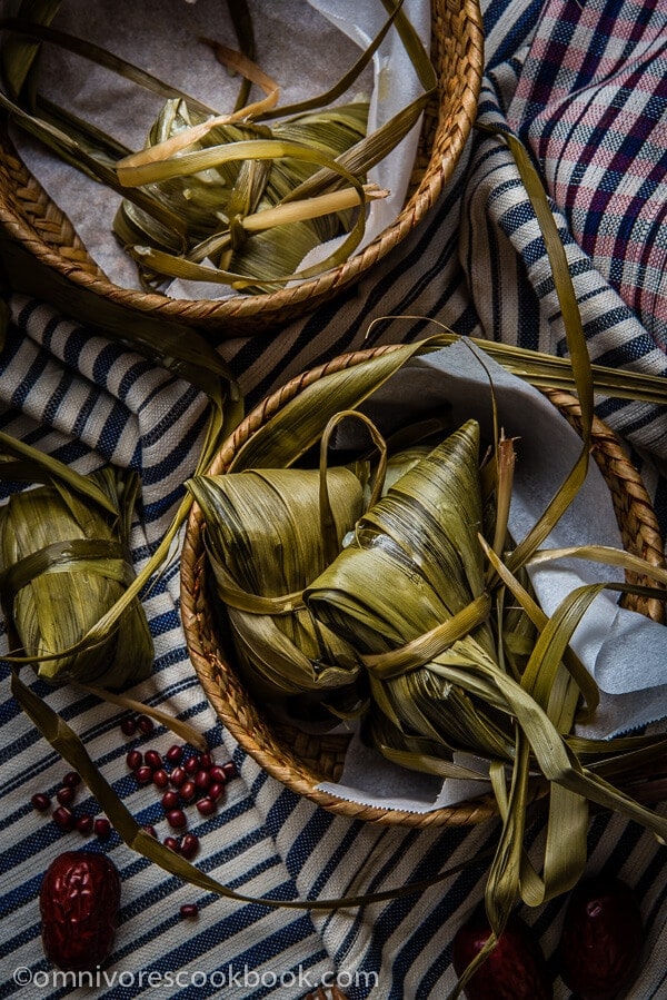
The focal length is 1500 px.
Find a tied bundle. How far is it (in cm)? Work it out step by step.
Position in the image: (420, 611)
Edge pixels: (420, 461), (424, 768)
Size in pixels = sqrt((424 - 420)^2 + (768 - 461)^2) = 307 px
Real size ≈ 9.4 cm
Depth = focal length * real size / size in pixels = 1500 * 9.4 / 307 = 45.9 cm
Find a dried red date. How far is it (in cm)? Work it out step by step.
Position in the image: (79, 910)
Edge pixels: (75, 971), (85, 851)
Size in pixels = sqrt((85 - 75)^2 + (971 - 851)^2) = 120 px
Real size ≈ 4.2 cm
Depth = focal length * real size / size in pixels = 1500 * 4.2 / 120 = 52.5 cm
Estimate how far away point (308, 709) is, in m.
0.520
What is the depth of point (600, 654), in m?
0.471
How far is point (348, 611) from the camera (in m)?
0.451
